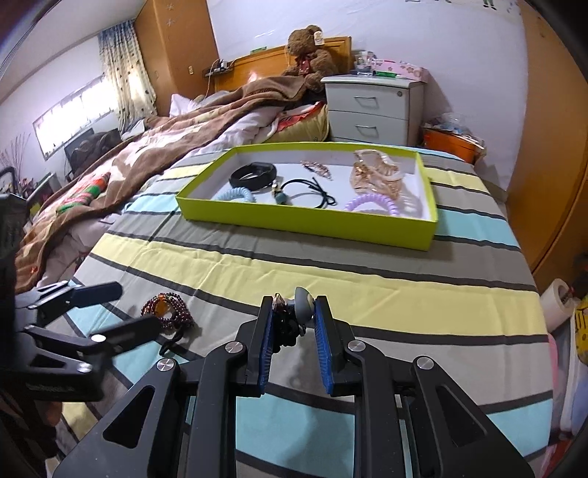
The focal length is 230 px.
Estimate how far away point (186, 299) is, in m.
0.179
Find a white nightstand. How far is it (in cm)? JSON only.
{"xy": [371, 110], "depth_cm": 79.6}
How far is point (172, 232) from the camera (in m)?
0.250
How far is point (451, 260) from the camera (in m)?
0.163
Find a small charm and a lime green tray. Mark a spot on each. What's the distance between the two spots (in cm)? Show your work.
Small charm: at (303, 300), depth ≈ 11.2 cm
Lime green tray: at (304, 220), depth ≈ 19.8 cm
Gap in the image plane ≈ 5.0 cm
Depth gap = 19.8 − 11.2 = 8.6 cm
Straight-line distance = √(gap in the image plane² + depth gap²) = √(5.0² + 8.6²) = 9.9 cm
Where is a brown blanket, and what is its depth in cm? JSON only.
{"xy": [146, 161], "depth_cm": 63.7}
